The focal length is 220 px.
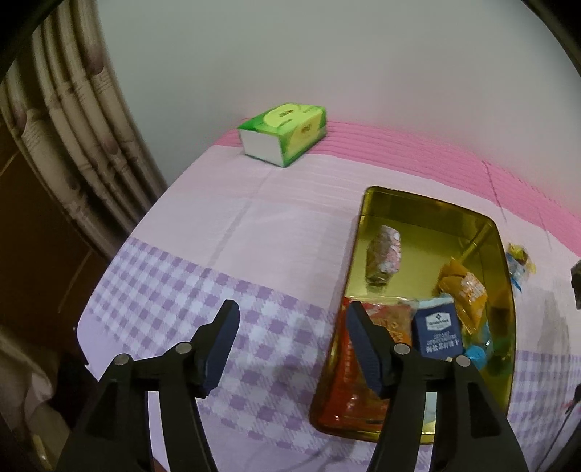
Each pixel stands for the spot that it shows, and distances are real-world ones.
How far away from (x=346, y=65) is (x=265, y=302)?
1.435 ft

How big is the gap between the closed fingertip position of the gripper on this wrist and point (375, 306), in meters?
0.07

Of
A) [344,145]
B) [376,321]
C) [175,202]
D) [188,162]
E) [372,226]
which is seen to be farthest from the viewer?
[188,162]

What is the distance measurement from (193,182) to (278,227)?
19.3 cm

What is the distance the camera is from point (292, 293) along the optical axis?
0.21m

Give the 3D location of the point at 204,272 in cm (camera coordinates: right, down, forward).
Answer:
(-9.8, 3.0, 23.8)

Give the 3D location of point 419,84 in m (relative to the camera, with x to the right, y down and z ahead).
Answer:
(0.242, -0.305, 0.286)

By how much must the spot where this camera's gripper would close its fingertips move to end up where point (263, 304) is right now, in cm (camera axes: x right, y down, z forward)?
(-2.6, 2.1, 7.9)

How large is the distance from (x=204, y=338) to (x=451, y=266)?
23.5cm

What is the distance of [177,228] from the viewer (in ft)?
0.93

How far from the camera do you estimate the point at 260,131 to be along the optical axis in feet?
1.02

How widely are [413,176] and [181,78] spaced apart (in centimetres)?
62.6

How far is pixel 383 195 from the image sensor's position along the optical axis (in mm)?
227

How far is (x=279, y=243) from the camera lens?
253mm

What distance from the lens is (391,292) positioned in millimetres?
204

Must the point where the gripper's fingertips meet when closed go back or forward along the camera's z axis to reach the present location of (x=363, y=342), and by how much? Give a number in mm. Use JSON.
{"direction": "back", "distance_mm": 46}

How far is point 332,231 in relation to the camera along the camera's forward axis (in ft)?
0.84

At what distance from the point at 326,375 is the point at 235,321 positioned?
0.07 meters

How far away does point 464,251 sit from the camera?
219 millimetres

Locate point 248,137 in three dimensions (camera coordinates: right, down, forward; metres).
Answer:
(-0.072, -0.180, 0.334)

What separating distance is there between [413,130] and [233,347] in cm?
48.7

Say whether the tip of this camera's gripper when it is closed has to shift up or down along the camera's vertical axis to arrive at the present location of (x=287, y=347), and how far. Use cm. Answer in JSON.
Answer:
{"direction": "down", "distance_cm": 5.5}

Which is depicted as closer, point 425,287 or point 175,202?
point 425,287

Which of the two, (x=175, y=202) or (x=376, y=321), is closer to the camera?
(x=376, y=321)

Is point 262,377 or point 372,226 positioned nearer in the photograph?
point 262,377

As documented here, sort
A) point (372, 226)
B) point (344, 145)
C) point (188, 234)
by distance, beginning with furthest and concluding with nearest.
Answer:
point (344, 145), point (188, 234), point (372, 226)

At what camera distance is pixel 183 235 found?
0.28 m
